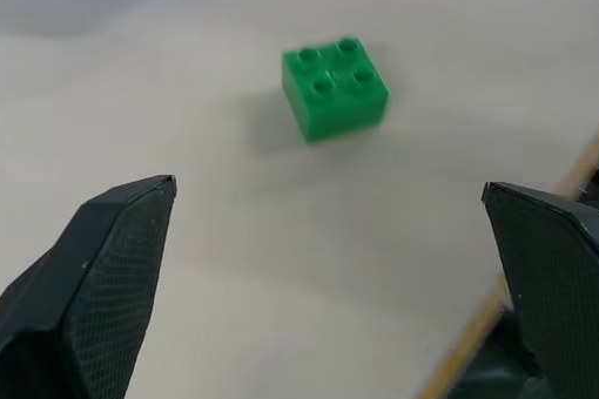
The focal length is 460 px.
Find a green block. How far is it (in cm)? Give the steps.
Pixel: (337, 93)
Opposite edges: (323, 44), (347, 131)
Span in the image = √((347 - 323)² + (131 - 44)²) = 90 px
Physical span ≈ 3.7 cm
Depth = focal length · physical span / span in the image = 460 · 3.7 / 90 = 18.9 cm
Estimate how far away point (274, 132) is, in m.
0.191
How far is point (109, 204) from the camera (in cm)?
7.5
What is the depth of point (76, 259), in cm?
6.4
